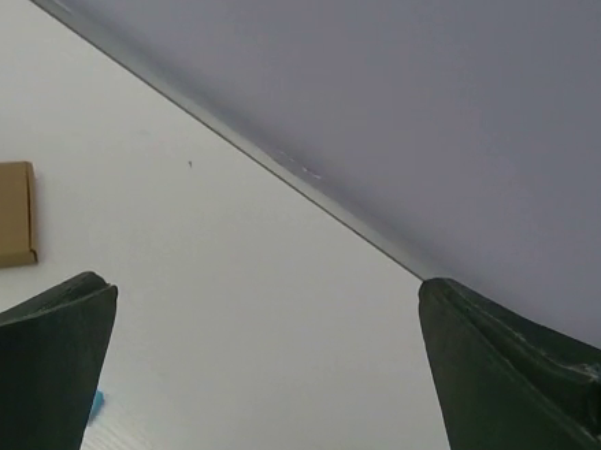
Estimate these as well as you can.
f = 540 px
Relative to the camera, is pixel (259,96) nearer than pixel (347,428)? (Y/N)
N
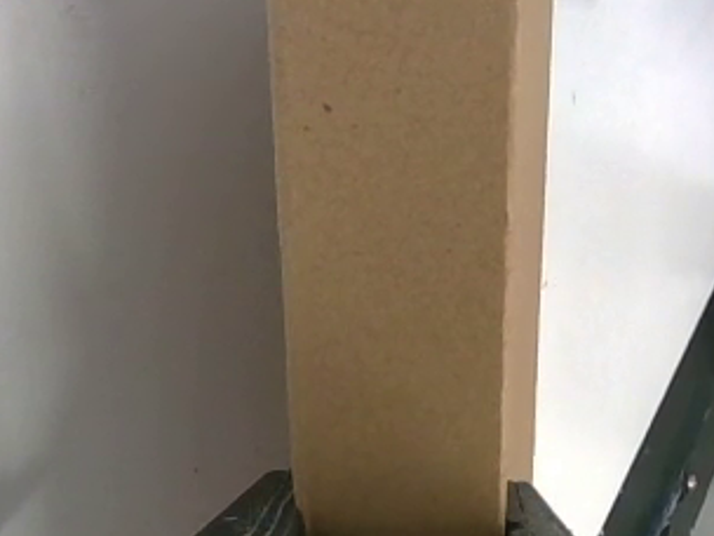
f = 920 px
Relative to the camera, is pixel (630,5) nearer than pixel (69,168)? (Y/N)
N
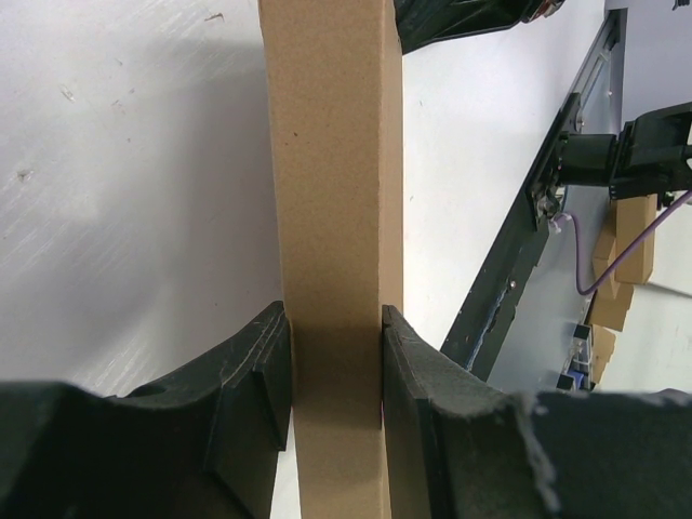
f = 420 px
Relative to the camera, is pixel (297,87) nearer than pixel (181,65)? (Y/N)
Y
